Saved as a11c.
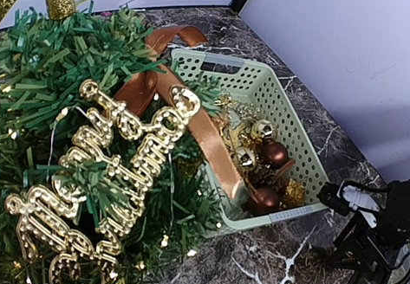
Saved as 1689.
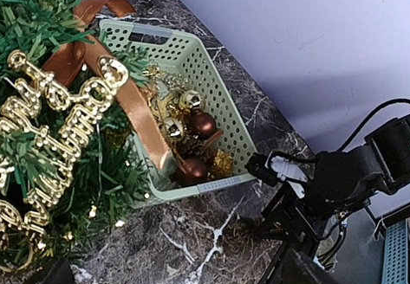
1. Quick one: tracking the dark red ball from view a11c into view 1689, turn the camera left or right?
left
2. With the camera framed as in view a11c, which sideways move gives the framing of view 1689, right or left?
right
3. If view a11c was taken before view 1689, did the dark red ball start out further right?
yes
